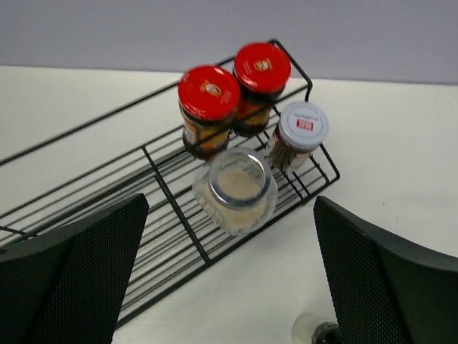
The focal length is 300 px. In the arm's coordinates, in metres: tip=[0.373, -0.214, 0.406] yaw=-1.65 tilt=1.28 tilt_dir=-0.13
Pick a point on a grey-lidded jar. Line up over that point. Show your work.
Grey-lidded jar: pixel (300, 126)
Going straight down, the gripper lands at: (202, 261)
Gap right in the image ~ 0.100 m
Gap up in the image ~ 0.139 m
Image right, in the arm's axes = (cos(yaw), sin(yaw)) = (cos(-1.65), sin(-1.65)) = (-0.079, -0.997)
Image up, in the arm's axes = (-sin(yaw), cos(yaw)) = (0.997, -0.079)
Move = gap right * image right + gap up * image up = 0.100 * (-0.079, -0.997) + 0.139 * (0.997, -0.079) = (0.131, -0.111) m
Goal = tip + move = (0.373, -0.214) + (0.131, -0.111) = (0.504, -0.325) m
Length of the move = sqrt(0.131**2 + (-0.111)**2) = 0.172 m
Lined up already (within 0.02 m)? 0.172 >= 0.02, so no
